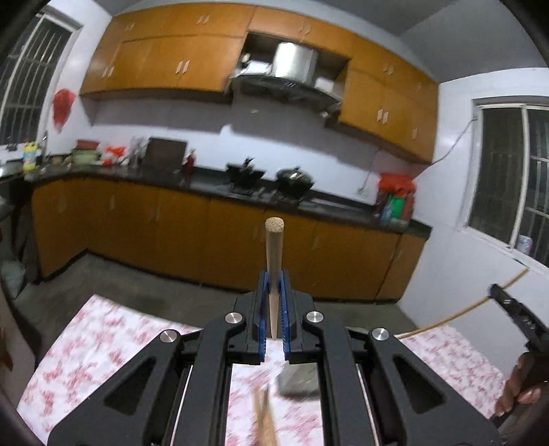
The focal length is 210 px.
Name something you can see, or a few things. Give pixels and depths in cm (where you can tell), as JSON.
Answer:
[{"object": "pale green utensil holder", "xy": [299, 381], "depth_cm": 27.8}, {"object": "red-and-white floral cloth", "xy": [103, 343]}, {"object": "wooden chopstick", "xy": [273, 261]}]

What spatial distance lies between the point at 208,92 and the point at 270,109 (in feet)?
1.976

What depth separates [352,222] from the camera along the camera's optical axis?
1.493 meters

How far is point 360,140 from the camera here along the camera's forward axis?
73.87 inches

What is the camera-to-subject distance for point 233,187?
157.6cm

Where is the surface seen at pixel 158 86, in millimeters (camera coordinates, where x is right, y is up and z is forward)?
(-919, 1077, 1236)

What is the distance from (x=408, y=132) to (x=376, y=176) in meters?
0.602

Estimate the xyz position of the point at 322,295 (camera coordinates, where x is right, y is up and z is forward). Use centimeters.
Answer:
(39.6, -59.7, 164.9)

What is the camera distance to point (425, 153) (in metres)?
1.608

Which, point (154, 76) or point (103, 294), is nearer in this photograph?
point (103, 294)

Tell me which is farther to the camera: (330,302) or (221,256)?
(330,302)

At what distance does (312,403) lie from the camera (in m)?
0.283

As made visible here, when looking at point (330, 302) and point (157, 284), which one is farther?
point (330, 302)

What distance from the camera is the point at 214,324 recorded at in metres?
0.071

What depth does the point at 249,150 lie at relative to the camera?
1814 millimetres

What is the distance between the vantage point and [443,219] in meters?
1.465

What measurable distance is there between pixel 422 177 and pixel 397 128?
2.115 ft

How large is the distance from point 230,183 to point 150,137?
96.0cm
